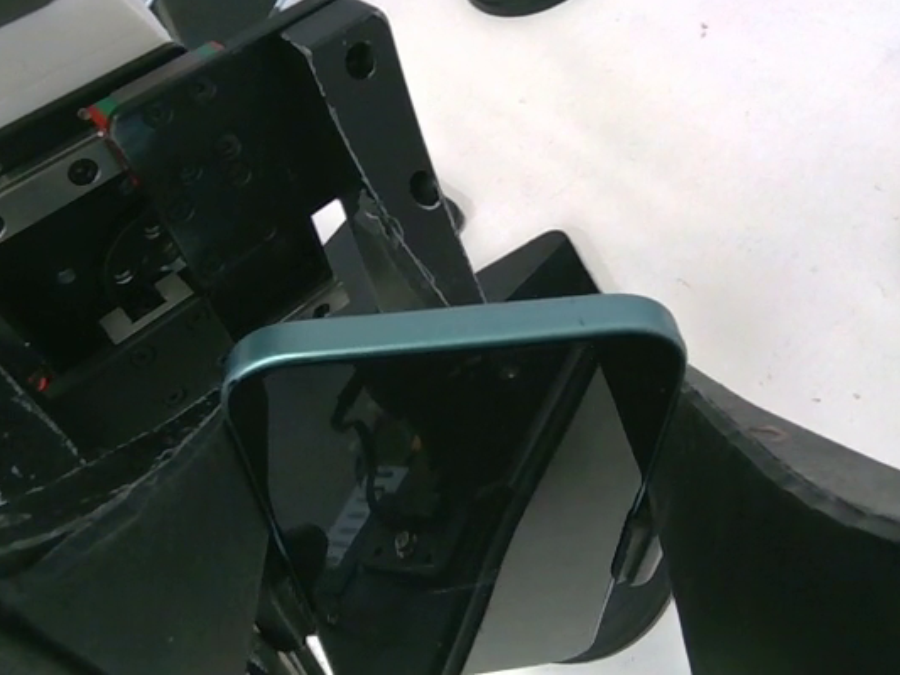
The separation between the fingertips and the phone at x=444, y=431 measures 37 mm.
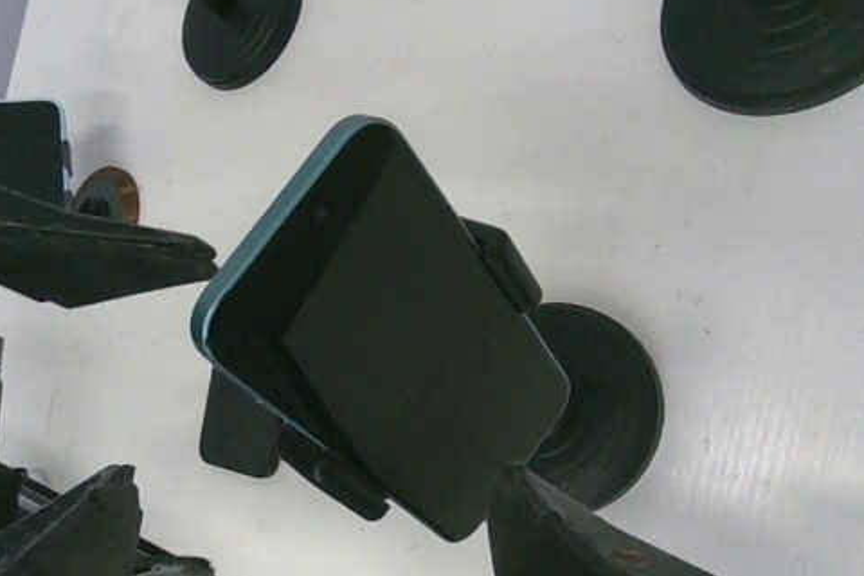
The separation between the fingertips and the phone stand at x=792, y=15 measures 350 mm.
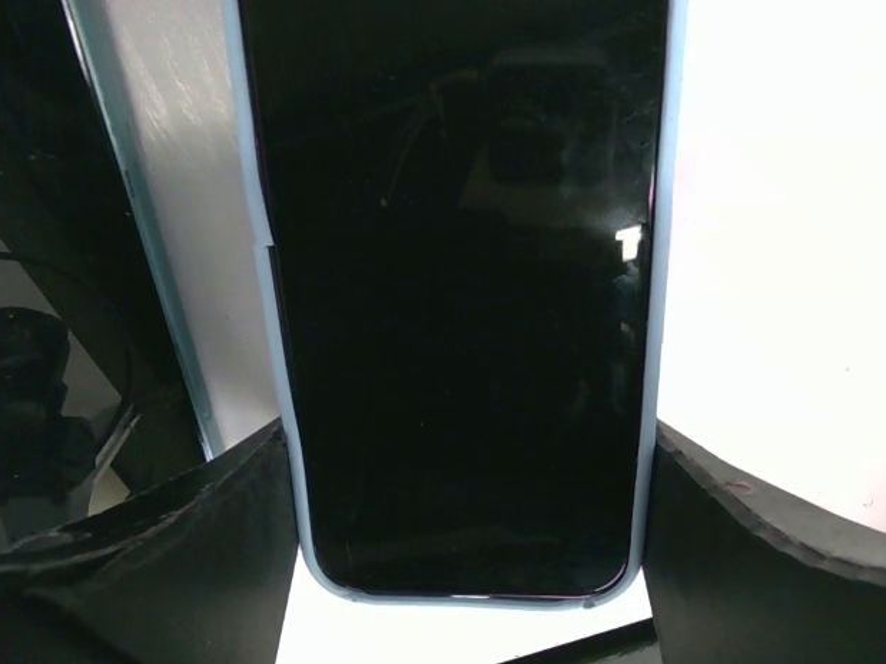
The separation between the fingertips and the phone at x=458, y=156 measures 66 mm.
